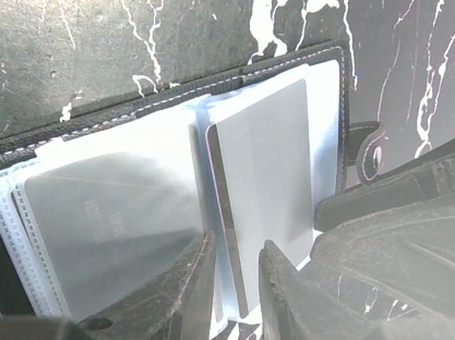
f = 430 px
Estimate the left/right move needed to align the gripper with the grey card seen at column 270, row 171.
0.5 in to the right.
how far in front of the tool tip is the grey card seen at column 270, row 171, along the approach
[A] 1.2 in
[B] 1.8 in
A
